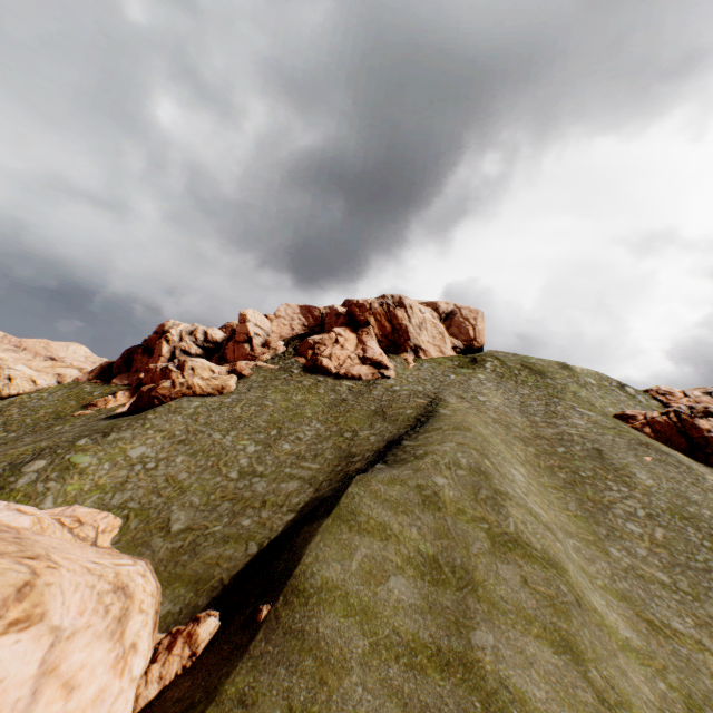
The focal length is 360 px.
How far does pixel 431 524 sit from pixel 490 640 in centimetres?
487

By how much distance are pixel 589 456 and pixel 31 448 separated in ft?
153

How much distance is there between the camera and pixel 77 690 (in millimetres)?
8859

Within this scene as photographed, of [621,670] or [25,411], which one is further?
[25,411]

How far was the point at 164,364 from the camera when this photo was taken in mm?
49594

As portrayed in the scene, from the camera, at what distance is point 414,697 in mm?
8969

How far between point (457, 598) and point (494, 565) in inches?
97.7

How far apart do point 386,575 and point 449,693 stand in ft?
12.4

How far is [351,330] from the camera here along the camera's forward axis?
56812 millimetres

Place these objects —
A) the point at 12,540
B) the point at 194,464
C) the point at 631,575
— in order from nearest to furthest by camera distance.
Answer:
the point at 12,540
the point at 631,575
the point at 194,464

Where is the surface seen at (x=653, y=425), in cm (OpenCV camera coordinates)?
(3196, 738, 3838)

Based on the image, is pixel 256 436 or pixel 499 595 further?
pixel 256 436

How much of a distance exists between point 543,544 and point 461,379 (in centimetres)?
3451

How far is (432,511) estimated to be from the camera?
15.9 m

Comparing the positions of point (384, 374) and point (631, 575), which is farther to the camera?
point (384, 374)

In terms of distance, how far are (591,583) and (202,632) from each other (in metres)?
16.0

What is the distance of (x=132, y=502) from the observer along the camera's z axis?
78.7 feet

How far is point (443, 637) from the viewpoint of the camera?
420 inches

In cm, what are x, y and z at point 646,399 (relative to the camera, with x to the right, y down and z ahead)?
(4475, 661, 5497)

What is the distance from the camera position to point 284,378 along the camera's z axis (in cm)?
4672

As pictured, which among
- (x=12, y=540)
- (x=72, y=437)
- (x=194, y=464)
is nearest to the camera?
(x=12, y=540)

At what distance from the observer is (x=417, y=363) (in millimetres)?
54125

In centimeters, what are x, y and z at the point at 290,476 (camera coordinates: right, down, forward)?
(-492, 890, 2648)
